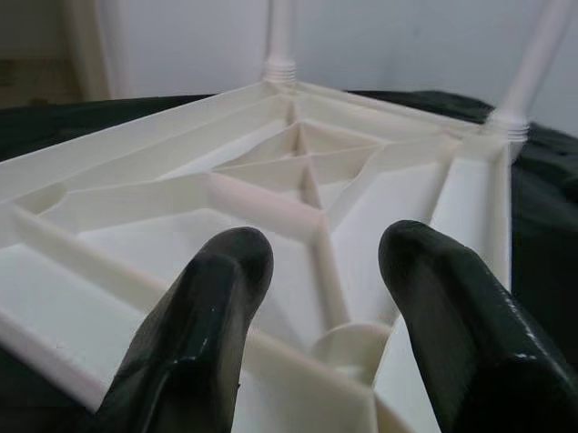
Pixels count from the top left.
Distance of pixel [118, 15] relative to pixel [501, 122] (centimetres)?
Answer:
48
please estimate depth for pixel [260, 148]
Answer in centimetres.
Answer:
33
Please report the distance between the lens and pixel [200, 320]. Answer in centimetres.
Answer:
6
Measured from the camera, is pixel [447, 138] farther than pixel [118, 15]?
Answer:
No
